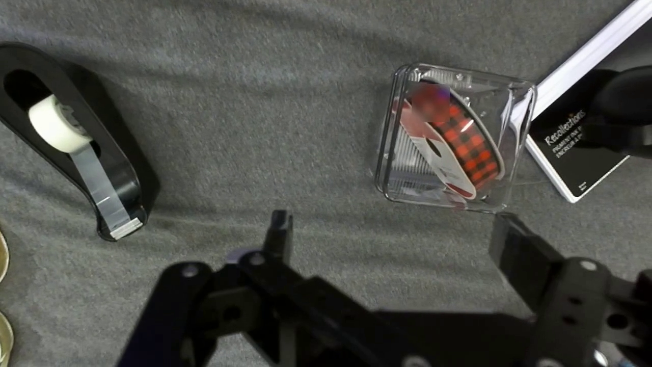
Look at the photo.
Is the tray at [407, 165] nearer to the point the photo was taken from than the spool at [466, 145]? No.
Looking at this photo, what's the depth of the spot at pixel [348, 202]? The camera is 38.2 cm from the spot at pixel [348, 202].
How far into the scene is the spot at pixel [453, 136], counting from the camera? 25.2 cm, roughly.
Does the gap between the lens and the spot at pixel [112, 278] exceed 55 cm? No.
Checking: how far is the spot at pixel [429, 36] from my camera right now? About 35.3 cm.
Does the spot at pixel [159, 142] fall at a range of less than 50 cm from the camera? Yes.
